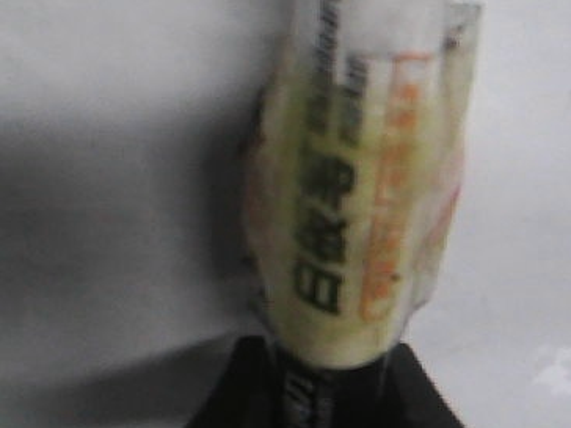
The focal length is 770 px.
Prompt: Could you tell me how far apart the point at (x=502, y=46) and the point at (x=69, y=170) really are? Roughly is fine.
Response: 6 cm

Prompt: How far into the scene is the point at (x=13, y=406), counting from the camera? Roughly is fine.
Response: 13 cm

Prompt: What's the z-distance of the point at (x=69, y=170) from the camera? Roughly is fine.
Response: 11 cm

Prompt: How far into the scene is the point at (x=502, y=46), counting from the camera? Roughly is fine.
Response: 10 cm

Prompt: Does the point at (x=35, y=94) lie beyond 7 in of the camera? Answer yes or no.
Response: No

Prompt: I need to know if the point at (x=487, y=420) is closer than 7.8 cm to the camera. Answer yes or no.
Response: No

